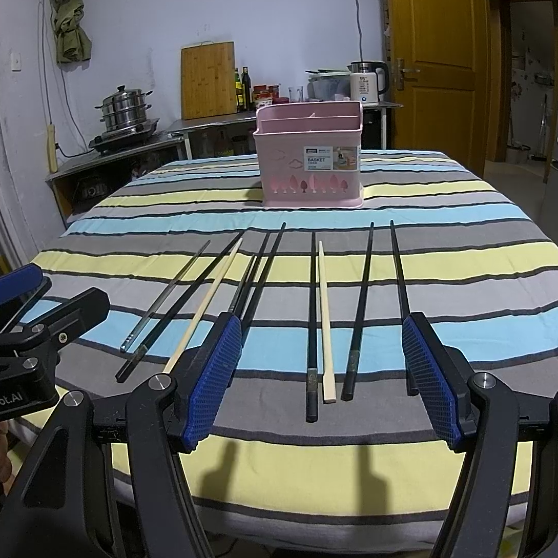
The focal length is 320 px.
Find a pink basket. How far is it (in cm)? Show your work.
Position in the image: (308, 146)
Opposite edges: (258, 155), (359, 154)
Apparent size = sqrt((359 - 258)**2 + (155 - 154)**2) = 101 px
Actual size ~ 13.7 cm
Distance from the camera = focal length * actual size / apparent size = 320 * 13.7 / 101 = 43.4 cm
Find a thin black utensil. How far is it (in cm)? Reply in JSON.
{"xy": [348, 391], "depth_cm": 18.6}
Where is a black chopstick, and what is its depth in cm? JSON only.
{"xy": [311, 308], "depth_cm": 26.1}
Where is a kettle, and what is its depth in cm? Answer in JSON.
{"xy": [365, 90], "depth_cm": 145.2}
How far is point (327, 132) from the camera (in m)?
0.386
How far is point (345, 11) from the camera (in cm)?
160.4
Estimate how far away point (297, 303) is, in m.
0.267
